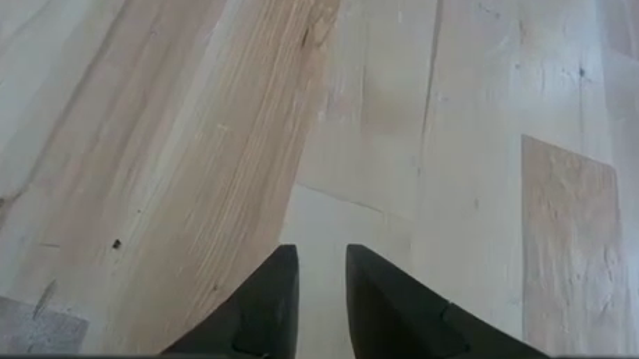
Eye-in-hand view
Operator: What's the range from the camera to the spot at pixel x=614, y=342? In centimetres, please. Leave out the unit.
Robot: 16.4
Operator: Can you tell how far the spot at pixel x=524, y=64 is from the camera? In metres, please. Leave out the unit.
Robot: 0.213
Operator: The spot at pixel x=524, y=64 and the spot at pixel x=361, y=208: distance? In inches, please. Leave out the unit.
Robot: 4.6
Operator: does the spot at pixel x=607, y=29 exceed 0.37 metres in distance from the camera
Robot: nope
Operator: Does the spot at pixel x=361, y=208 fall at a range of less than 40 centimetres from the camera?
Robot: yep
